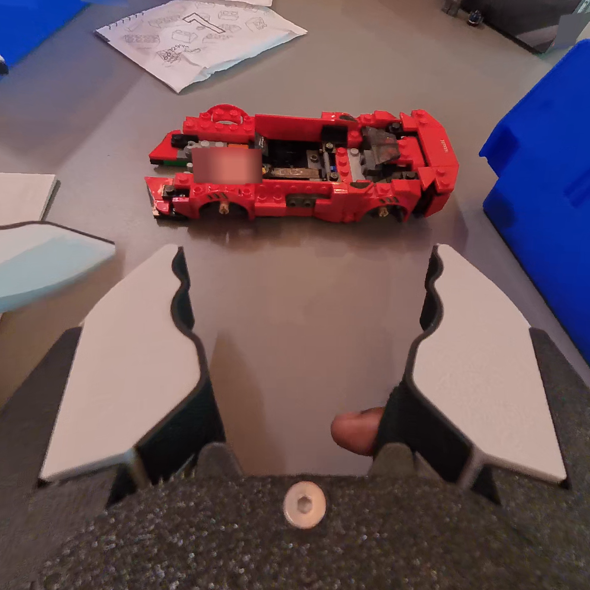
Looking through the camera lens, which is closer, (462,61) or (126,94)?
(126,94)

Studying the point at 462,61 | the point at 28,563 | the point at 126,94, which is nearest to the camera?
the point at 28,563

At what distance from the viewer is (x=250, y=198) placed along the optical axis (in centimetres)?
17.5

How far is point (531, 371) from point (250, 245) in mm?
143

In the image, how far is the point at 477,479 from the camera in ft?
0.206

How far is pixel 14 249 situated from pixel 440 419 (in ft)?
0.372

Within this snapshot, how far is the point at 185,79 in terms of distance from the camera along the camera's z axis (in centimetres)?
23.4

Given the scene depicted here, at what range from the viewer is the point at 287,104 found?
239 mm

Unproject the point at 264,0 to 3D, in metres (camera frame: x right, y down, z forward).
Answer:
(-0.026, -0.259, 0.282)

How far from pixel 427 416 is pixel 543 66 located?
1.273ft

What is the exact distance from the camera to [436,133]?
19.2 centimetres

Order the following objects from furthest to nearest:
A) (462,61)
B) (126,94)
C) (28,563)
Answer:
(462,61) > (126,94) > (28,563)

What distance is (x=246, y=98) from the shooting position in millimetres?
238

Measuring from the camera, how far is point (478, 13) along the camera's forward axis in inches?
12.22

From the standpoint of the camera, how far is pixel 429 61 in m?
0.282

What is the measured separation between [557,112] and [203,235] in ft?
0.587

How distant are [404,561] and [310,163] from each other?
0.641 feet

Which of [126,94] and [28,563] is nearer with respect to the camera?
[28,563]

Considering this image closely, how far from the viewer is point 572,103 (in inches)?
5.32

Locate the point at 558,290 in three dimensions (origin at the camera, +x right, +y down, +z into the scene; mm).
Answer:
(138, -3, 174)

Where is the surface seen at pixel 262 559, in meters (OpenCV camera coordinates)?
(-0.004, 0.033, 0.048)

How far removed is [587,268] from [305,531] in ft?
0.577
